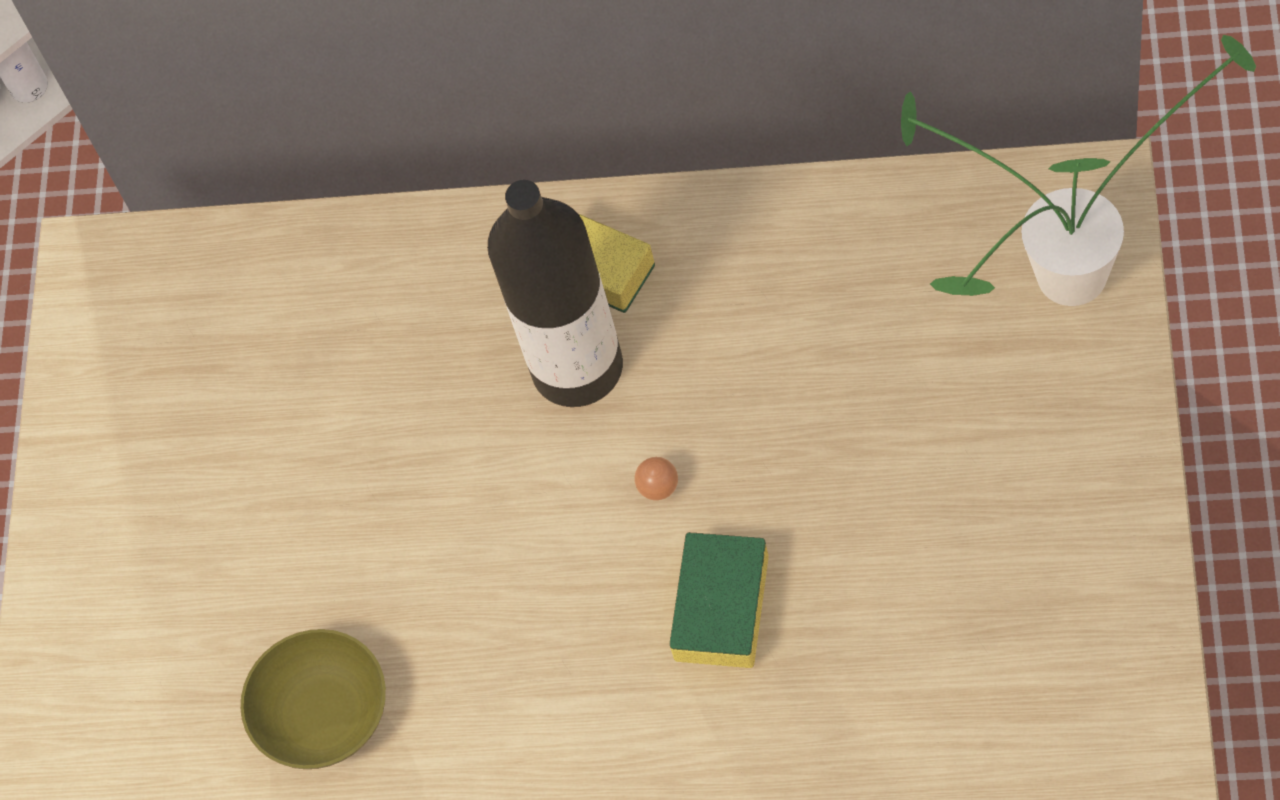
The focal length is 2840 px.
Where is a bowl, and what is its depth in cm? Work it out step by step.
Location: (313, 699)
Opposite edges: (261, 752), (366, 646)
Size in the image = √((366 - 261)² + (752 - 646)²) = 149 px
Physical size ≈ 13.1 cm
Depth = focal length · physical size / size in the image = 2840 · 13.1 / 149 = 249.7 cm
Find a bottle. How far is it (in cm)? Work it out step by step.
Location: (555, 297)
Opposite edges: (507, 308), (599, 276)
Size in the image = √((599 - 507)² + (308 - 276)²) = 97 px
Physical size ≈ 8.6 cm
Depth = focal length · physical size / size in the image = 2840 · 8.6 / 97 = 251.8 cm
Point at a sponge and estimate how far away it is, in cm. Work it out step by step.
Location: (719, 600)
Opposite edges: (710, 664), (727, 535)
Size in the image = √((727 - 710)² + (664 - 535)²) = 130 px
Physical size ≈ 11.7 cm
Depth = focal length · physical size / size in the image = 2840 · 11.7 / 130 = 255.6 cm
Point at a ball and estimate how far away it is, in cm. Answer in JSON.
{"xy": [656, 478], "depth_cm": 256.2}
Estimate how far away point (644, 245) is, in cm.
267.2
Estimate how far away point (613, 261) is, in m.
2.668
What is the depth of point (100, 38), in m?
2.864
